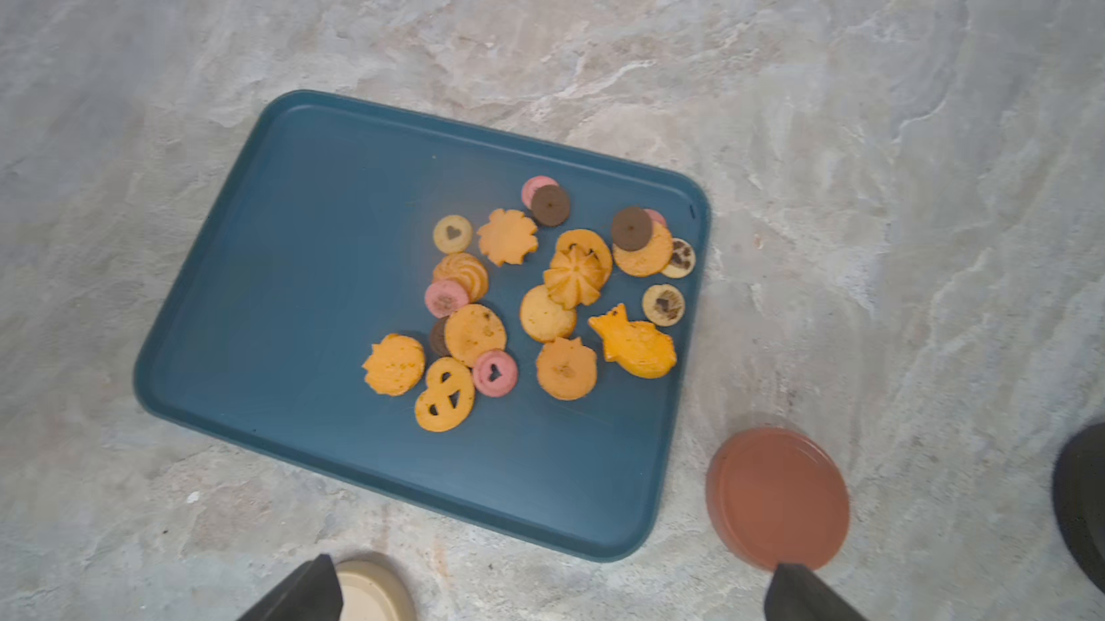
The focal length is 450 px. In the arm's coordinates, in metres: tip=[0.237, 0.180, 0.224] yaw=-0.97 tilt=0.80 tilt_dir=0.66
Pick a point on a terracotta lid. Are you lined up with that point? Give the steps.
Terracotta lid: pixel (779, 498)
Where the gripper would land if lowered straight down: (571, 523)
Offset right in the picture ≈ 0.132 m
Offset up in the picture ≈ 0.016 m
Picture right, in the arm's axes = (cos(yaw), sin(yaw)) = (cos(-0.97), sin(-0.97)) = (0.565, -0.825)
Picture up, in the arm's axes = (-sin(yaw), cos(yaw)) = (0.825, 0.565)
Move = offset right · picture right + offset up · picture up = 0.132 · (0.565, -0.825) + 0.016 · (0.825, 0.565) = (0.088, -0.100) m
New position = tip + move = (0.237, 0.180) + (0.088, -0.100) = (0.325, 0.080) m
Length of the move = √(0.088² + (-0.100)²) = 0.133 m
Lined up (within 0.02 m)? 0.133 ≥ 0.02, so no
